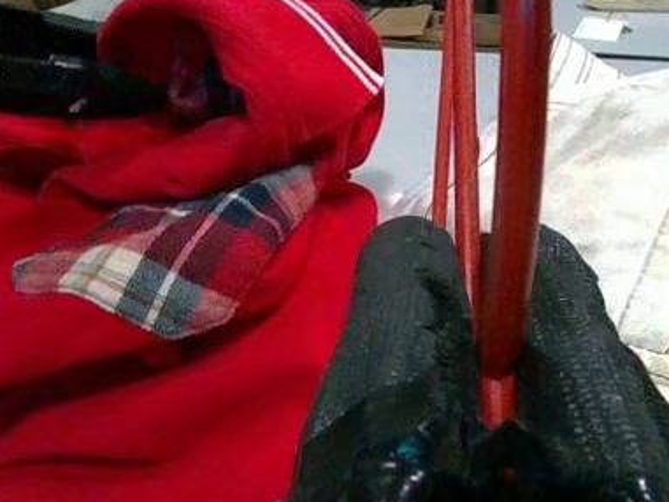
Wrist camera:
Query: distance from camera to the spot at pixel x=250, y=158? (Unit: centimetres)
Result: 26.1 cm
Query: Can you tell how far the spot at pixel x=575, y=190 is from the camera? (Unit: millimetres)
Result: 250 mm
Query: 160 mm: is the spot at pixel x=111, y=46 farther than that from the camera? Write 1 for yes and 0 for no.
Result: 1
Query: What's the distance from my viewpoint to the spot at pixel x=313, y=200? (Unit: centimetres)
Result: 27.9 cm
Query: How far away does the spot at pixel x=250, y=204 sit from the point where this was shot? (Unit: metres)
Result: 0.250 m
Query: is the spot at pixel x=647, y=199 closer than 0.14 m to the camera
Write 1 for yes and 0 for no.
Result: 0
